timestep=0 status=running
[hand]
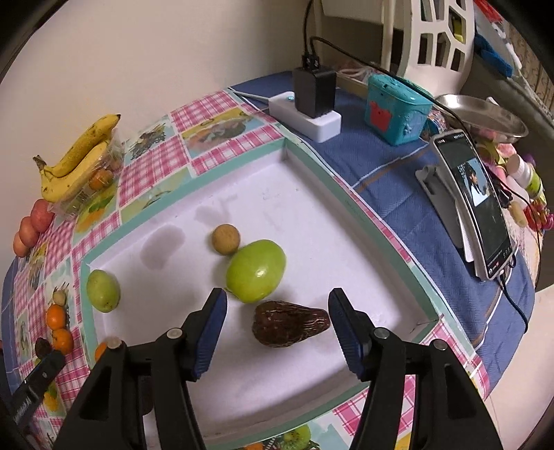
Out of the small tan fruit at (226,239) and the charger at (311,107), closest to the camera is the small tan fruit.
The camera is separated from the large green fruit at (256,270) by 0.145 m.
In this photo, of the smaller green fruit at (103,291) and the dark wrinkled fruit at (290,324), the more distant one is the smaller green fruit.
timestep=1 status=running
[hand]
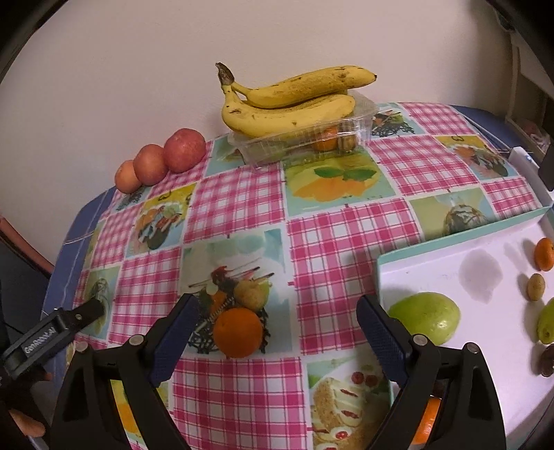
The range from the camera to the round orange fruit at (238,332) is 0.138 m.
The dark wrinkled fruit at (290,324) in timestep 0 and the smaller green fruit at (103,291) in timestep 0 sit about 0.183 m from each other.
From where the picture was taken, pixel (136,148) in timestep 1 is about 0.381 m away.
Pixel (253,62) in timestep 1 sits 0.270 m from the camera.
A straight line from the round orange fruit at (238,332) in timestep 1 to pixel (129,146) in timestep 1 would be 0.482 m long.
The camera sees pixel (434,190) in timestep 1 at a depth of 0.178 m.
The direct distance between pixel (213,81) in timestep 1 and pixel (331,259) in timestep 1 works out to 0.361 m.
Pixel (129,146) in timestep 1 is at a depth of 0.373 m.
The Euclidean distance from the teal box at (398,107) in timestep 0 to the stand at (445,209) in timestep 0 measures 0.137 m.
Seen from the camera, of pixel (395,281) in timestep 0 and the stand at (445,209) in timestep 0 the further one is the stand at (445,209) in timestep 0.
